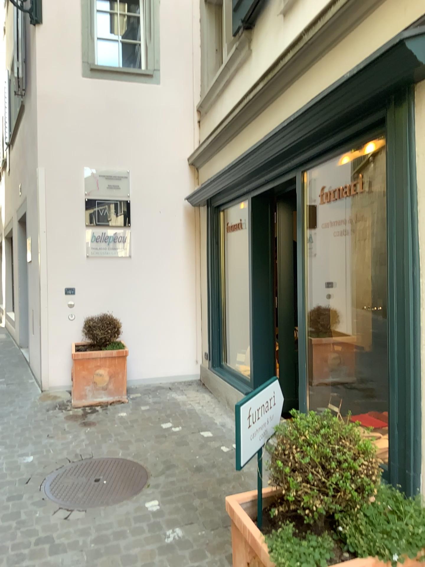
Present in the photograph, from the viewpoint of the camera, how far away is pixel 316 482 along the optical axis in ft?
5.30

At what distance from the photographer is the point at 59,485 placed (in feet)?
10.4

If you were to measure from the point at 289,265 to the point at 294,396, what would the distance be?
118cm

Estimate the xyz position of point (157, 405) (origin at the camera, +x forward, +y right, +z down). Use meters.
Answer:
(4.73, -0.56, 1.24)

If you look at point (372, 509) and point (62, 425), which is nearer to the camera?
point (372, 509)

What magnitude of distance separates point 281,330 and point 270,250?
0.73 meters

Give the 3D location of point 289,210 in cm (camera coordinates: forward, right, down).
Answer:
(422, 68, -64)

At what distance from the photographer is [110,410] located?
4.59m

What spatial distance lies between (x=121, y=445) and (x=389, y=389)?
2387 mm

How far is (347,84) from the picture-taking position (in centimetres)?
213

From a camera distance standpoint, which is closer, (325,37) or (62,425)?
(325,37)

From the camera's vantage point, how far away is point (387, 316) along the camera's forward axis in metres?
2.19

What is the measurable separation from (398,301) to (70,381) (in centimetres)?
370

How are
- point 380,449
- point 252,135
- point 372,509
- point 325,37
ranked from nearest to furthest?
1. point 372,509
2. point 380,449
3. point 325,37
4. point 252,135

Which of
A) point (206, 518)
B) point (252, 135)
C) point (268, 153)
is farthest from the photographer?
point (252, 135)

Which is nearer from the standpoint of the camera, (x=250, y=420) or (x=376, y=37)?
(x=250, y=420)

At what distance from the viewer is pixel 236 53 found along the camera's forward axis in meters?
4.32

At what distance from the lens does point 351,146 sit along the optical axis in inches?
103

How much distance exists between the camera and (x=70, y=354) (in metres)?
4.84

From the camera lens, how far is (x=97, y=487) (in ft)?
10.3

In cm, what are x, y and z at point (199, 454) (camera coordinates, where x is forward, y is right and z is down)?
(357, -11, 130)

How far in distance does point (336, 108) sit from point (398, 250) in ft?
2.63

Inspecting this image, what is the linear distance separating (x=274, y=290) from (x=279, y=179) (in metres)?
1.15
